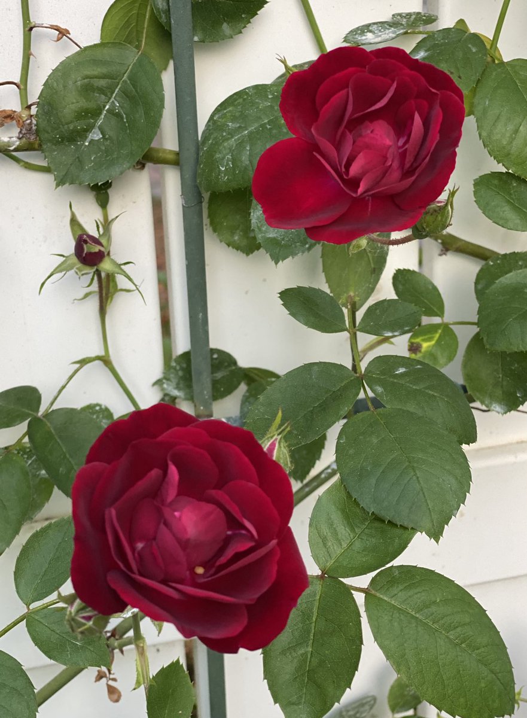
- the thorny stem at 356,352 range from camera: 38.2 cm
- distance camera to the serrated green leaf at 98,112: 38.7 cm
- straight-line distance the unopened rose bud at 436,218 to the serrated green leaf at 98,112: 13.6 cm
- distance camera to the unopened rose bud at 436,218: 34.7 cm
- camera-to-pixel 58,547 distance: 36.3 cm
- pixel 129,48 depth: 38.8 cm
- pixel 143,312 camera range: 44.2 cm
- pixel 83,28 camera distance: 39.5 cm
